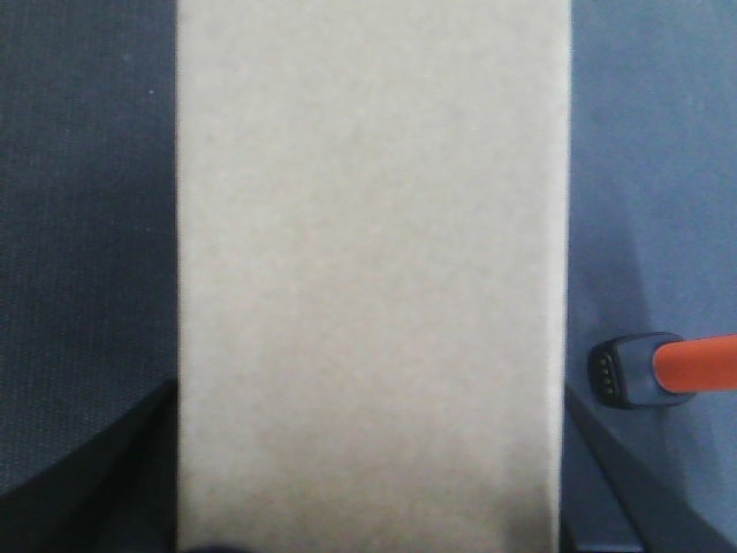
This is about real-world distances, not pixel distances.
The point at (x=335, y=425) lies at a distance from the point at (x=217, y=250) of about 3 centimetres.
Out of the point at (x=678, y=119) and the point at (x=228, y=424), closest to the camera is the point at (x=228, y=424).
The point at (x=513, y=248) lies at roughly 7 centimetres from the camera.
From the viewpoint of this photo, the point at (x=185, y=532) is 7 centimetres away.
